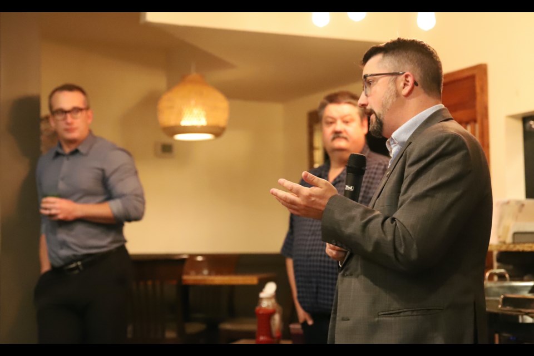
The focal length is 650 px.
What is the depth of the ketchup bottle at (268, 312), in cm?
341.8
